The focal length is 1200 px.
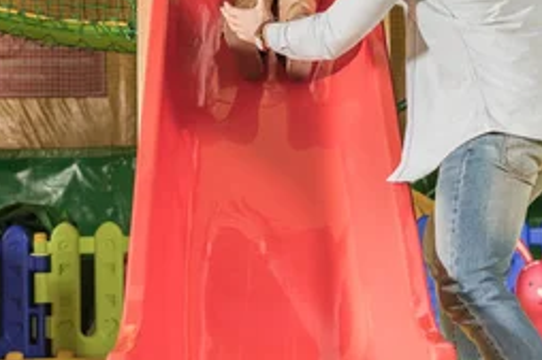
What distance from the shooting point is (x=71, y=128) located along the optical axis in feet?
29.9

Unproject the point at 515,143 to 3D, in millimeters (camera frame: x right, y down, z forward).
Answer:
(489, -73, 2409)

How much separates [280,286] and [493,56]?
92cm

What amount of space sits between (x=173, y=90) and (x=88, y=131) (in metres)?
5.71

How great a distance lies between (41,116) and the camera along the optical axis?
9.09 metres

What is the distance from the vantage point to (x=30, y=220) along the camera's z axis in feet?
23.4

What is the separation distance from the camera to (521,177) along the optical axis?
2434mm

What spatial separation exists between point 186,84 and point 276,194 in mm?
514

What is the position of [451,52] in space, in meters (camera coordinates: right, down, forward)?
(0.38, -0.27, 2.49)

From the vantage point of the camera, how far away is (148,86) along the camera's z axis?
3.18 m

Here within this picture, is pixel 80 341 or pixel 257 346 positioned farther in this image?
pixel 80 341

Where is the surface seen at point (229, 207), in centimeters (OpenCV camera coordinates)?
(-11, 7, 321)

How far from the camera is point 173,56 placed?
3620 millimetres

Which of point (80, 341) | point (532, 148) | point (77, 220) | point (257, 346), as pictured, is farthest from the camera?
point (77, 220)

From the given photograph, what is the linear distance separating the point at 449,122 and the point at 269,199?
859 mm

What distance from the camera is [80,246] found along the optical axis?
585 cm

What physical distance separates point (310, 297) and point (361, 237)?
0.64 feet

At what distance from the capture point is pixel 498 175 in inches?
95.0

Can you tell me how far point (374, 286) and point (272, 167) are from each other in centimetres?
58

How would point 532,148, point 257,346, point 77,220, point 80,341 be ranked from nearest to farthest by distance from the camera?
point 532,148
point 257,346
point 80,341
point 77,220

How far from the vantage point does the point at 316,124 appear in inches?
135

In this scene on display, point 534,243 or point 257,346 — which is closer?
point 257,346
